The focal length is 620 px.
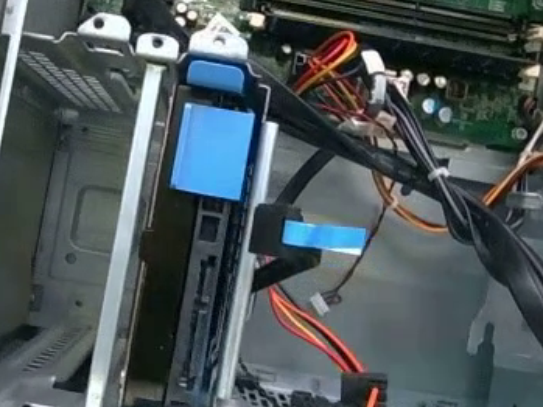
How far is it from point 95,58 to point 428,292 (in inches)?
9.15

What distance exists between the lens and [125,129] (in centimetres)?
33.2

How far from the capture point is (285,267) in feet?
0.73

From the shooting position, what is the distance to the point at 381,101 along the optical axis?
274mm

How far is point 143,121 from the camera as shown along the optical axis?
0.18 m

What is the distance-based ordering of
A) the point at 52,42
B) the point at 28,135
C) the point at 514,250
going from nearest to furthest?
1. the point at 52,42
2. the point at 514,250
3. the point at 28,135

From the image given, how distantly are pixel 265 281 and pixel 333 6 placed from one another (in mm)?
163

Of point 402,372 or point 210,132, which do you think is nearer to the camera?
point 210,132

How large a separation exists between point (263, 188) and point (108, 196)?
162mm

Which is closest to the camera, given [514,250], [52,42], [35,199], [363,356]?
[52,42]

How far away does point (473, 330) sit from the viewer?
29.3 centimetres

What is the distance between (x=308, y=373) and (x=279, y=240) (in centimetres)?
20.2

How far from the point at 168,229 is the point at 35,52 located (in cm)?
7.6

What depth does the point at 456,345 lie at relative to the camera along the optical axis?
354mm

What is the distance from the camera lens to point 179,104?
18.5 cm

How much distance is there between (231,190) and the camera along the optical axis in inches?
7.21

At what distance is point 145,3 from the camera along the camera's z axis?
0.27 meters

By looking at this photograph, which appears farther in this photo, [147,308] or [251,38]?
[251,38]

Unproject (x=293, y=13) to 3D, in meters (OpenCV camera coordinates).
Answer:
(0.010, -0.095, 0.310)

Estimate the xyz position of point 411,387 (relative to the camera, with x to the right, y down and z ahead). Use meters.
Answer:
(0.077, 0.102, 0.350)

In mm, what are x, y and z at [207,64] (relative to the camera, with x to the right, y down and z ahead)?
(-19, -40, 178)

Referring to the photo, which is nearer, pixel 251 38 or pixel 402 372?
pixel 251 38

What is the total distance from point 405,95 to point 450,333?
0.14 m
